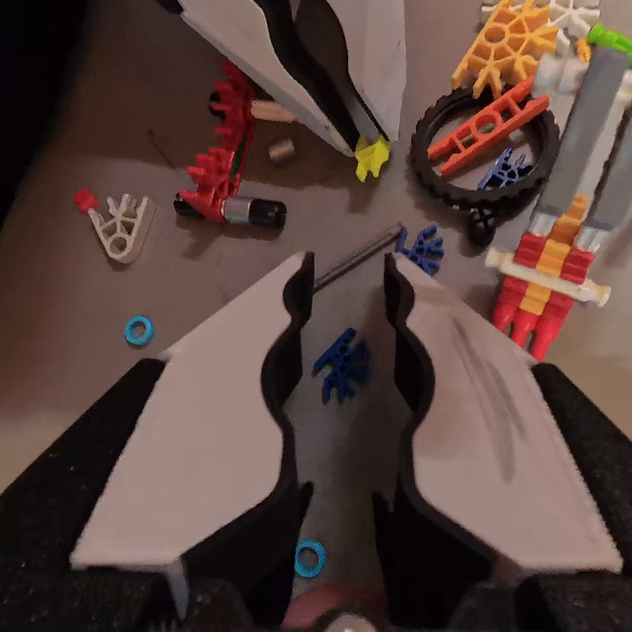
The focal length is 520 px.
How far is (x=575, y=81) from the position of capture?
9.0 cm

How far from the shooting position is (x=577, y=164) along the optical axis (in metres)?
0.10

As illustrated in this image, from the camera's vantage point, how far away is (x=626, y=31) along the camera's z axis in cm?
16.1

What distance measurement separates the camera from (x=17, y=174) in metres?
0.21

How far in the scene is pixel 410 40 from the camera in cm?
18.0

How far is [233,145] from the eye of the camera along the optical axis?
0.18 m

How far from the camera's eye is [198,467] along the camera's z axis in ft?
0.25

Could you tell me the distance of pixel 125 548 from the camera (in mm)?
66

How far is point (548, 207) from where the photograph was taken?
10.2cm
